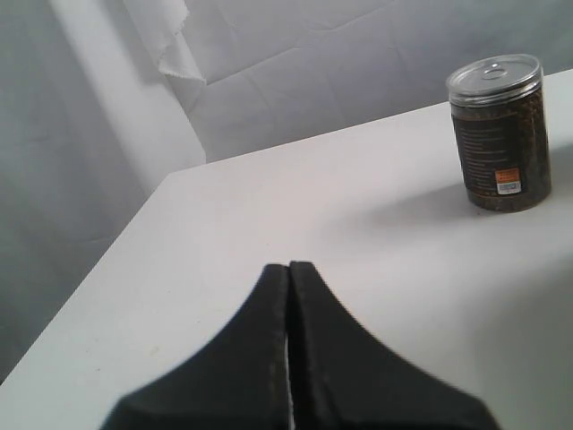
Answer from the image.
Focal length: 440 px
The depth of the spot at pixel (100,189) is 863 mm.
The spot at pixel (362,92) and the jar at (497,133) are 442 mm apart.
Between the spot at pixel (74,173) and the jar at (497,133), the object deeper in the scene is the spot at pixel (74,173).
